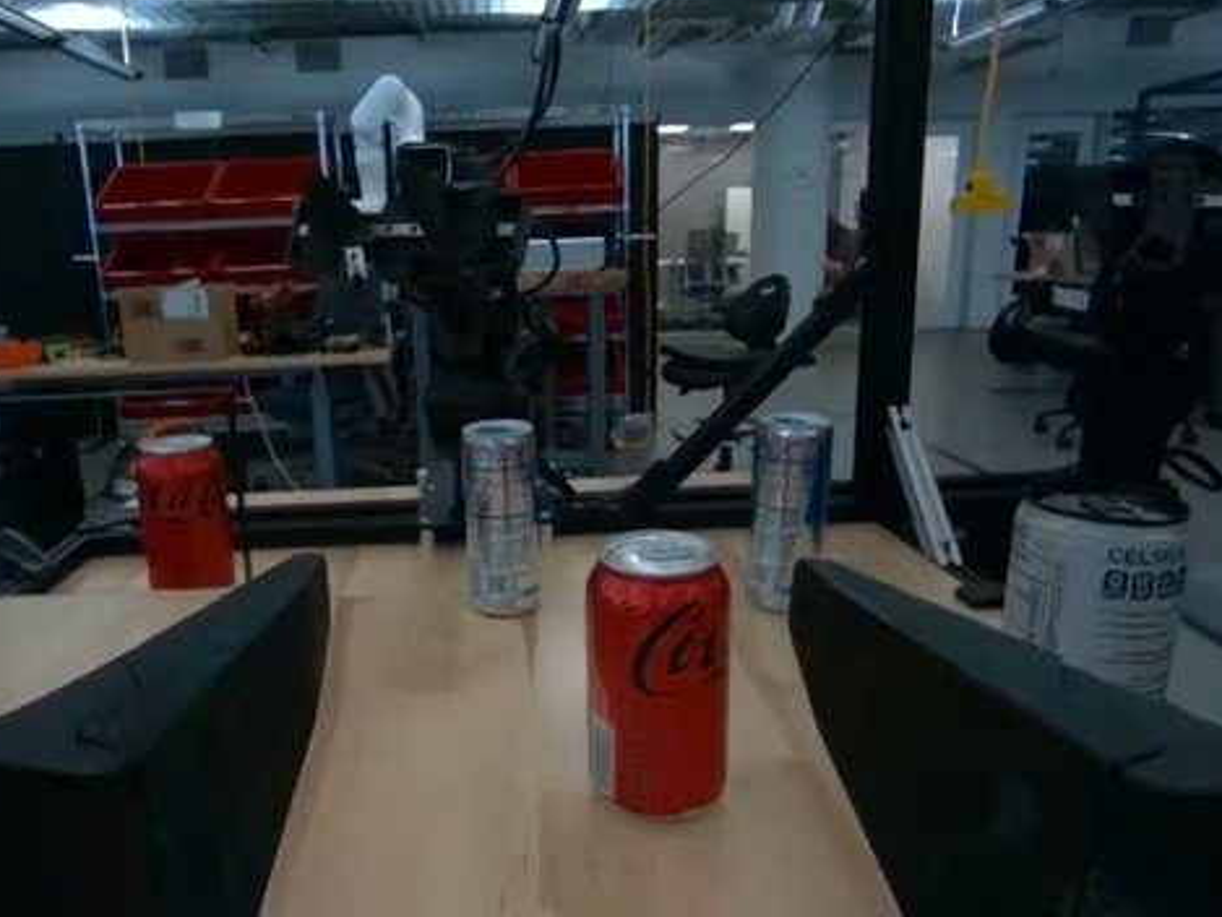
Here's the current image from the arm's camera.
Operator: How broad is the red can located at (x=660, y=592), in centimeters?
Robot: 6.1
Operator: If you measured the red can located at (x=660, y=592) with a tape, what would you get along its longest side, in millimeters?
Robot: 127
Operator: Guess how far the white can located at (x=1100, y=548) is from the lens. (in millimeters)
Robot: 309
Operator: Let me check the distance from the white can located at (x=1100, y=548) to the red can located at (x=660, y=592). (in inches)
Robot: 6.4
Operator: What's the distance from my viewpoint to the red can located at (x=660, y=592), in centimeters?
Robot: 35.8
